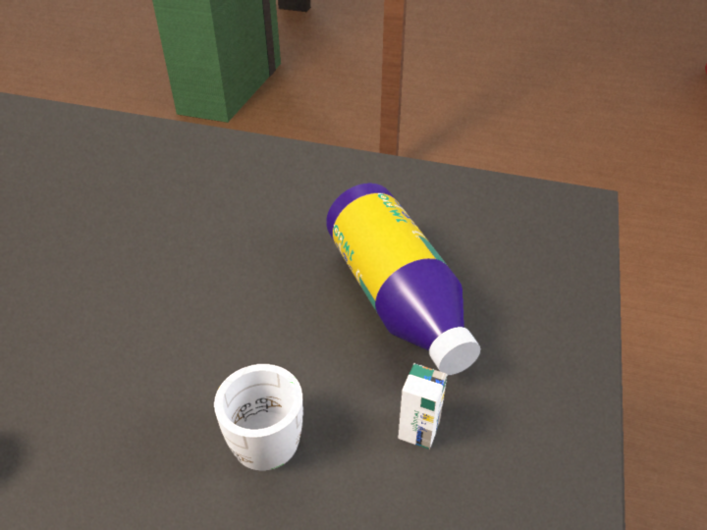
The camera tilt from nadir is 48 deg.
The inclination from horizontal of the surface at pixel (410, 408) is 90 deg.
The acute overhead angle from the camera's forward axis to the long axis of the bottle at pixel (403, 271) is 22 deg.
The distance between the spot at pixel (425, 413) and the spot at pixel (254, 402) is 10.8 centimeters.
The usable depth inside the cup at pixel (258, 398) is 3.8 centimeters.
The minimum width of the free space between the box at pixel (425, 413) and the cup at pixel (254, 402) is 5.7 centimeters.
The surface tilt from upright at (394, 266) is 61 deg.
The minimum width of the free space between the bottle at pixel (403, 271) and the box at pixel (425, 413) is 2.0 centimeters.
